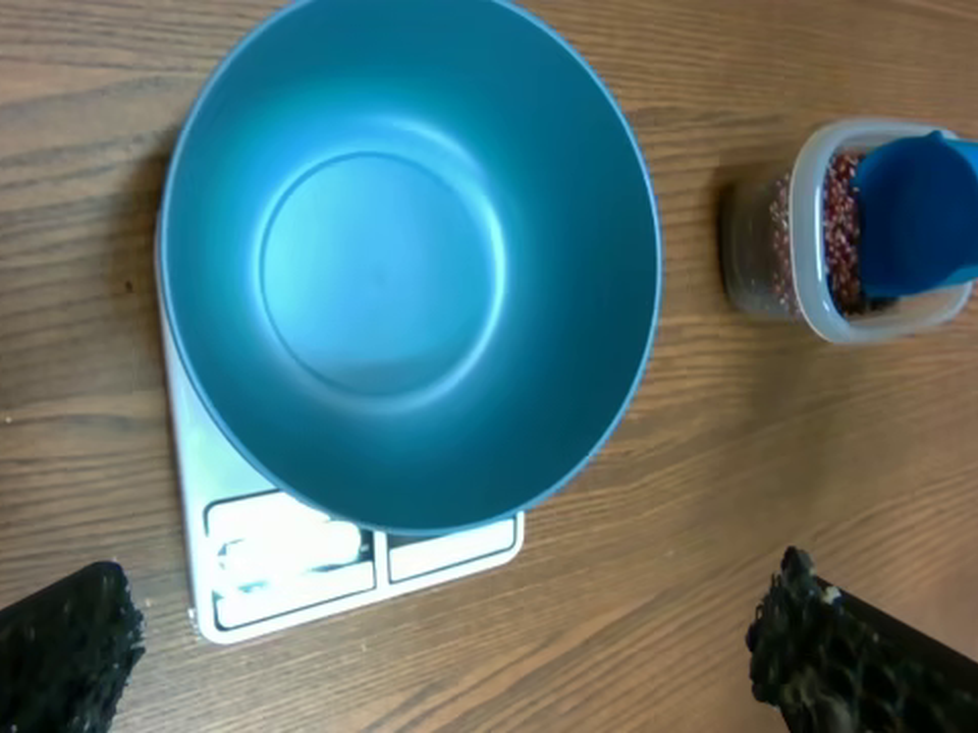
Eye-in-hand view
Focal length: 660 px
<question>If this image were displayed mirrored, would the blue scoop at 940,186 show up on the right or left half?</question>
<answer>left</answer>
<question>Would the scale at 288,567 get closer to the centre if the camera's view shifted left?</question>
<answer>yes</answer>
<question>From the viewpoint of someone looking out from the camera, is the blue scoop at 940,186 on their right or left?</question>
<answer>right</answer>
